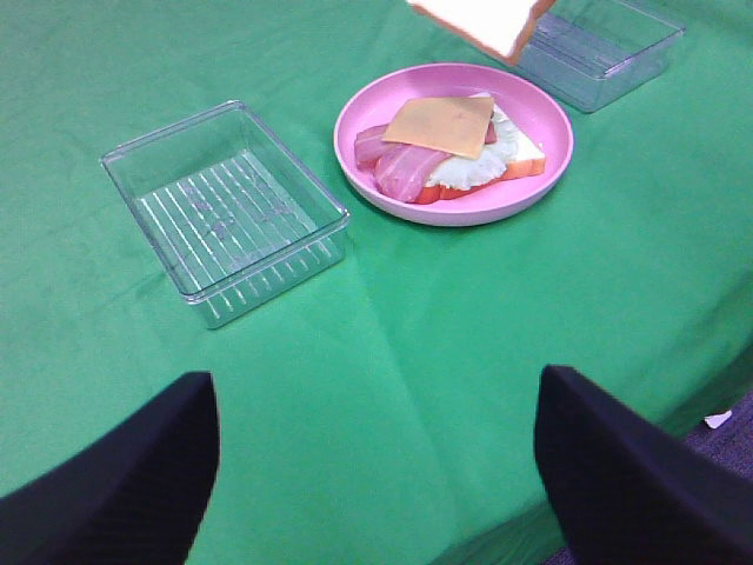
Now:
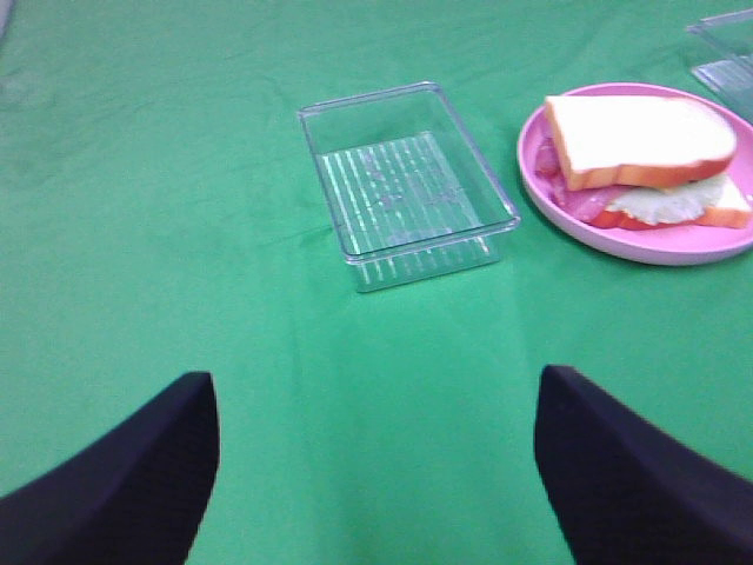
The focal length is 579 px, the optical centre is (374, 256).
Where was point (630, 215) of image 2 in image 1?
[447, 186]
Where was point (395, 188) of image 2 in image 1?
[225, 214]
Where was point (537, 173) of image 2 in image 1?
[358, 167]
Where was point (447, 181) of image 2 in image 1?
[276, 194]
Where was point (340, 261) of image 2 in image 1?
[183, 304]
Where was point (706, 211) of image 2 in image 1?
[508, 166]
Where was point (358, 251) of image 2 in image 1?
[199, 287]
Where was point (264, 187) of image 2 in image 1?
[82, 247]
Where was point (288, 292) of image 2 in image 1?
[135, 349]
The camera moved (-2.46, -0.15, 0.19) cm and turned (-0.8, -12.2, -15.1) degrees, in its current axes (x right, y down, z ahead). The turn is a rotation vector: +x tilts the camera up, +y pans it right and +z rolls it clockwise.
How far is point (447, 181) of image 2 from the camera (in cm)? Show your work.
Match in image 1: (276, 194)
Lens distortion: small
Corrected for the turn = (276, 194) rotated by (0.8, 12.2, 15.1) degrees = (419, 179)
Shift in x = 419 - 447 = -28 px
Pixels from centre = 419 - 374 = 45 px
Depth = (focal length × move right - pixels from centre × move ahead) / shift = (579 × (-2.46) - 45 × 0.19) / (-28) = (-1424.34 - 8.55) / (-28) = -1432.89 / (-28) = 51.2 cm
